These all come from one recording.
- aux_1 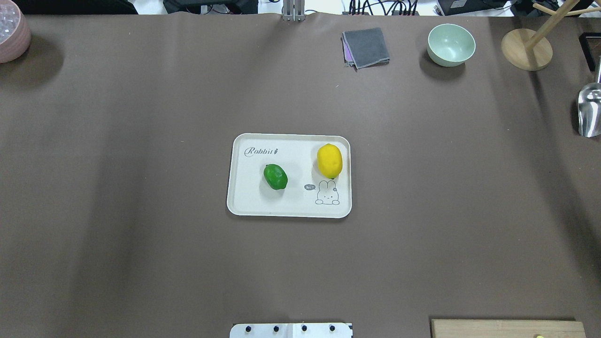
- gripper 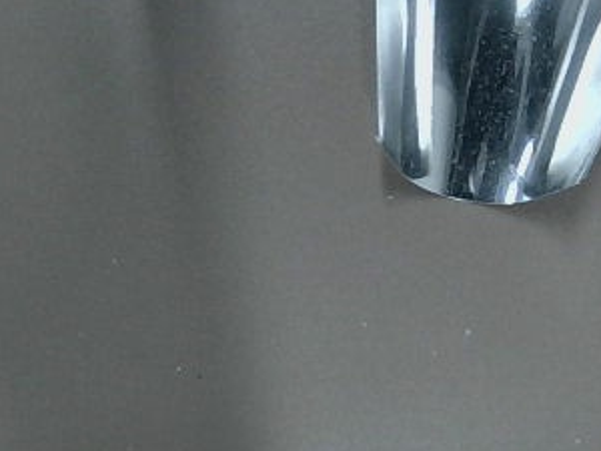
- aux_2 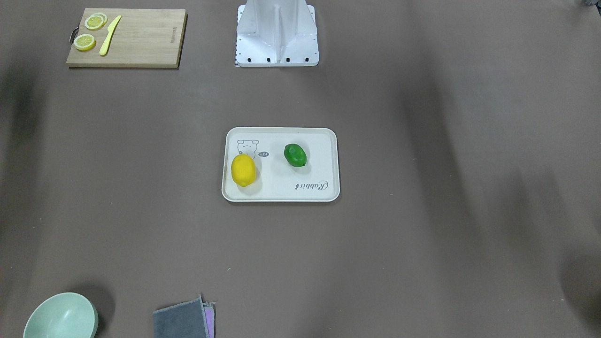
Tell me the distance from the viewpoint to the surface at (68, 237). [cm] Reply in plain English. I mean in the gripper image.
The surface at (68, 237) sits about 32.7 cm away.

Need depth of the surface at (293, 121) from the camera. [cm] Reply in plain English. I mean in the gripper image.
32.2 cm.

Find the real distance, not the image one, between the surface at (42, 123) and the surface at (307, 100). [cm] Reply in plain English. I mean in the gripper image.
Around 9.2 cm.

